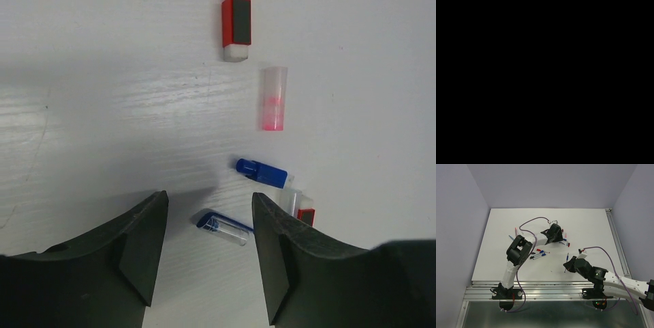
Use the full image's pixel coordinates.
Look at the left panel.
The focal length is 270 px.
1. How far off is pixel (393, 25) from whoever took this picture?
About 20.9 cm.
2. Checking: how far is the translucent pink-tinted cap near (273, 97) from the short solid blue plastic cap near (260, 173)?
About 4.7 cm.
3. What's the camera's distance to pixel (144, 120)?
About 14.0 cm.
